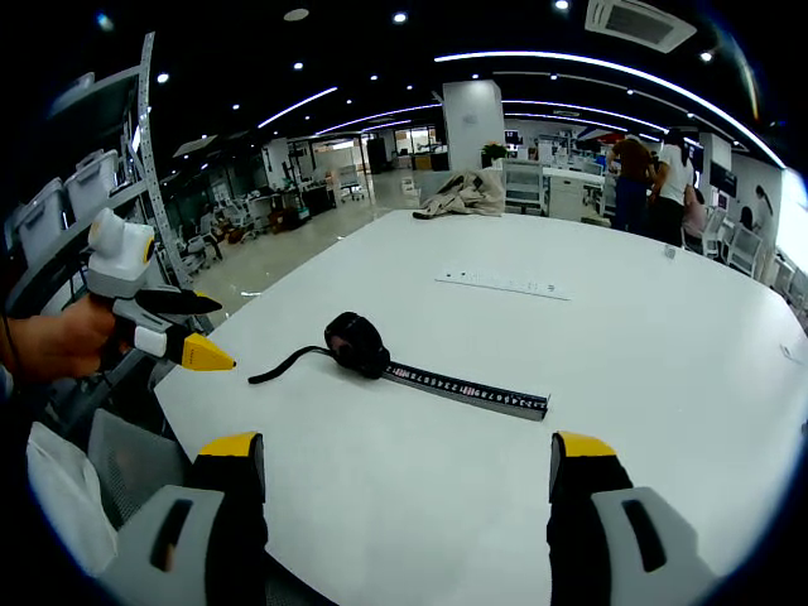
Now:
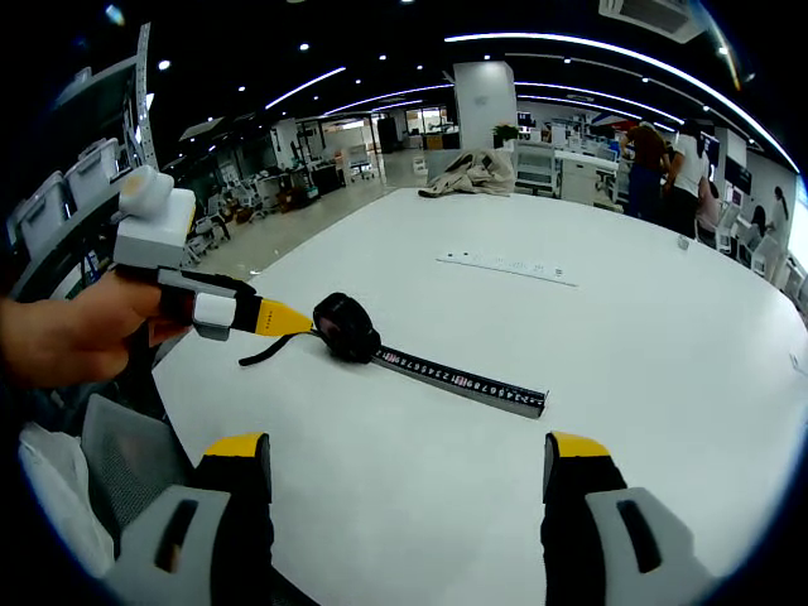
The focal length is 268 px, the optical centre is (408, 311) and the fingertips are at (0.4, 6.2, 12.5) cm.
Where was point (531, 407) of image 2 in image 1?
[535, 411]
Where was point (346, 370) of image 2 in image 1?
[357, 385]
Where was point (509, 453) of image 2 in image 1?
[516, 454]
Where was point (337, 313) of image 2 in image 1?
[349, 331]
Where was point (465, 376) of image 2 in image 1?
[472, 387]
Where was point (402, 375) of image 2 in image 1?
[412, 388]
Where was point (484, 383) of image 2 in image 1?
[490, 391]
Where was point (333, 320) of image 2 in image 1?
[345, 337]
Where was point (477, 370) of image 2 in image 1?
[482, 380]
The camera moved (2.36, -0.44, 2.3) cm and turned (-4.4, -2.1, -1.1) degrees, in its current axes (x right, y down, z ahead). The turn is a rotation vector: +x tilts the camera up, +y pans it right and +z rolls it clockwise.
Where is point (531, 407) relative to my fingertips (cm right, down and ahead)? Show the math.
Same point in image 1: (535, 411)
Lens distortion: too large to triangulate
Estimated depth ≈ 25.7 cm
Right of the camera ≈ 13.4 cm
Down from the camera ≈ 10.5 cm
Offset = (right, down, depth) - fingertips = (13.4, 10.5, 25.7) - (0.4, 6.2, 12.5) = (13.0, 4.3, 13.2) cm
Between the fingers? no
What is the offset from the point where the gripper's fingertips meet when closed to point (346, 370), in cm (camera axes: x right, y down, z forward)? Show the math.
Same point in image 1: (357, 385)
Lens distortion: small
With the camera's turn undone = (357, 385) rotated by (4.4, 2.1, 1.1) degrees = (367, 362)
Disparity in x = 367 - 346 = 21 px
Pixels from centre = 367 - 408 = -41 px
Depth = (focal length × move right - pixels from centre × move ahead) / disparity = (268 × 2.36 - (-41) × 2.3) / 21 = (632.48 - (-94.3)) / 21 = 726.78 / 21 = 34.6 cm
Right of the camera ≈ -8.4 cm
Down from the camera ≈ 7.9 cm
Offset = (right, down, depth) - fingertips = (-8.4, 7.9, 34.6) - (0.4, 6.2, 12.5) = (-8.8, 1.7, 22.1) cm
Between the fingers? no
